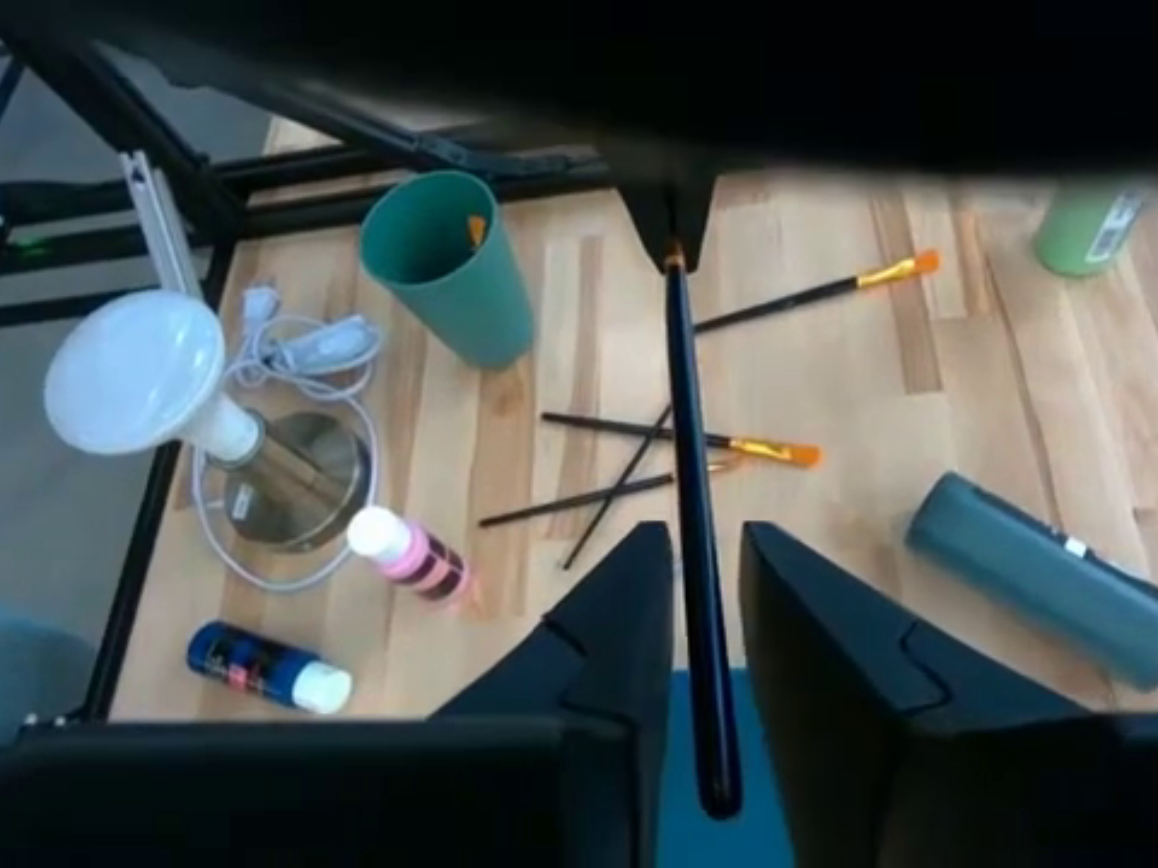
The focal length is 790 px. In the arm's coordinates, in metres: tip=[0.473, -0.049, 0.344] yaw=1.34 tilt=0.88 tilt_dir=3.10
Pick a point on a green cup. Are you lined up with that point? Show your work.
Green cup: at (459, 285)
Where the gripper would land if lowered straight down: (814, 771)
Offset right in the image ≈ -0.179 m
Offset up in the image ≈ 0.259 m
Image right, in the arm's axes = (cos(yaw), sin(yaw)) = (cos(1.34), sin(1.34)) = (0.229, 0.973)
Image up, in the arm's axes = (-sin(yaw), cos(yaw)) = (-0.973, 0.229)
Move = offset right · image right + offset up · image up = -0.179 · (0.229, 0.973) + 0.259 · (-0.973, 0.229) = (-0.293, -0.115) m
Goal = tip + move = (0.473, -0.049) + (-0.293, -0.115) = (0.180, -0.164) m
Distance to move = √((-0.293)² + (-0.115)²) = 0.315 m
Lined up (within 0.02 m)? 0.315 ≥ 0.02, so no
